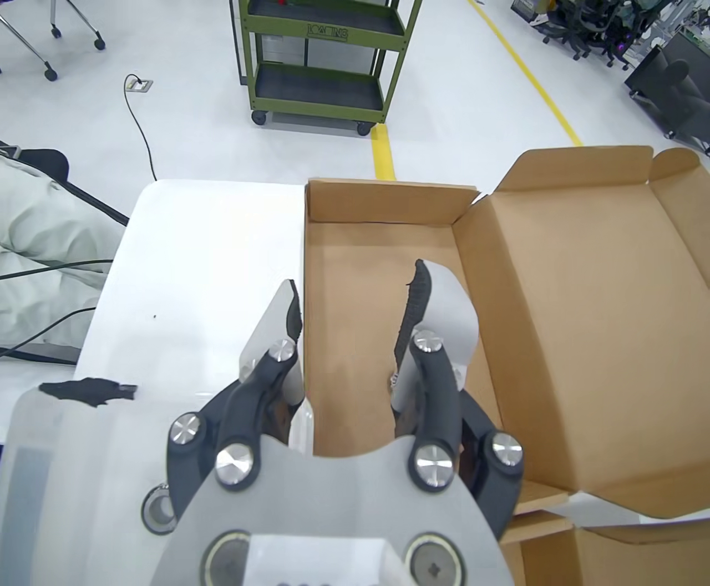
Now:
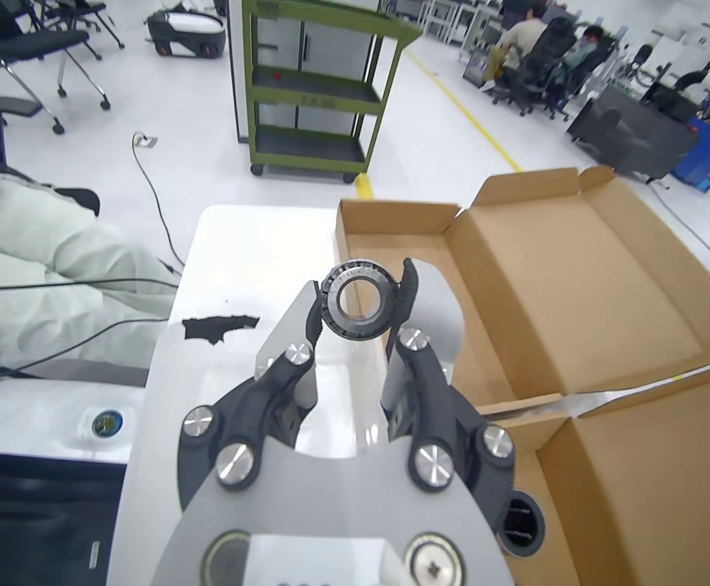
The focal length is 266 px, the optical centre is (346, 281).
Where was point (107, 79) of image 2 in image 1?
[103, 13]
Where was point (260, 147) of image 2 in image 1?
[261, 91]
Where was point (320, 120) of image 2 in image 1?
[332, 56]
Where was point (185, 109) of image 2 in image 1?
[184, 45]
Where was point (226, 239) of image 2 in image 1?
[166, 227]
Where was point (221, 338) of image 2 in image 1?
[103, 398]
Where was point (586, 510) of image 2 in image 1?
out of view
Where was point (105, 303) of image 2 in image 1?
[62, 290]
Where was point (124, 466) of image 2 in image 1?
hidden
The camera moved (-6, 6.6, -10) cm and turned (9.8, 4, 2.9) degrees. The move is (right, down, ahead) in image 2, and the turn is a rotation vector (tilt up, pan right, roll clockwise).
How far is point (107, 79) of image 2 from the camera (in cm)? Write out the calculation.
Match in image 1: (103, 13)
Lens distortion: too large to triangulate
Depth ~ 191.0 cm
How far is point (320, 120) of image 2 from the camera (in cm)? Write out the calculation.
Match in image 1: (332, 56)
Lens distortion: too large to triangulate
Depth ~ 155.2 cm
